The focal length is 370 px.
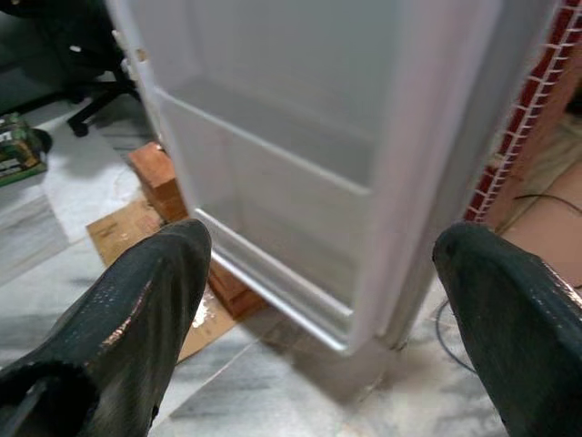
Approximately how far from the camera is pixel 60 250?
112.0 cm

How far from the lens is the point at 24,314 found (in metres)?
0.981

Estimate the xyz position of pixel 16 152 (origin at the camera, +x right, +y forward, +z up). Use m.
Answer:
(-0.964, 1.274, 0.222)

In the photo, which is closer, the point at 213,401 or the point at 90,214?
the point at 213,401

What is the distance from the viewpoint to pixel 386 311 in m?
0.540

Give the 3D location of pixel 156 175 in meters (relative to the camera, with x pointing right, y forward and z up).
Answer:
(-0.379, 1.024, 0.113)

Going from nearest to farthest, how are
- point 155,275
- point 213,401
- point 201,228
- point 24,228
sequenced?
point 155,275 < point 201,228 < point 213,401 < point 24,228

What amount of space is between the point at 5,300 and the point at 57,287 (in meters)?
0.137

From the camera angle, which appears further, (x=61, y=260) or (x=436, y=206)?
(x=61, y=260)

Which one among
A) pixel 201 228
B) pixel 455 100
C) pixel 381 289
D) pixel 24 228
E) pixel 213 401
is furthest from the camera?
pixel 24 228

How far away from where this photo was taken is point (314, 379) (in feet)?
2.731

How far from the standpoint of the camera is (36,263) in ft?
3.582

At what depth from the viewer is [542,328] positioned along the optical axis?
0.062 m

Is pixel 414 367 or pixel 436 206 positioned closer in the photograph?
pixel 436 206

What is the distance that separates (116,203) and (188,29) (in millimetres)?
938

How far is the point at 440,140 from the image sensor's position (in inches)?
13.53

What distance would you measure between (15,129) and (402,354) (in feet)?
4.777

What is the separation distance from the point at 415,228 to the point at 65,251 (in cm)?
108.8

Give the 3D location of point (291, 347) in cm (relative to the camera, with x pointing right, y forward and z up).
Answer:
(-0.1, 88.2, -31.6)

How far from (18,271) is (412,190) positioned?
3.870ft

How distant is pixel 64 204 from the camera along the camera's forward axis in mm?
1253

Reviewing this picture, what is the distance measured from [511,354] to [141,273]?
2.84 inches

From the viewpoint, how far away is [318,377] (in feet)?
2.739
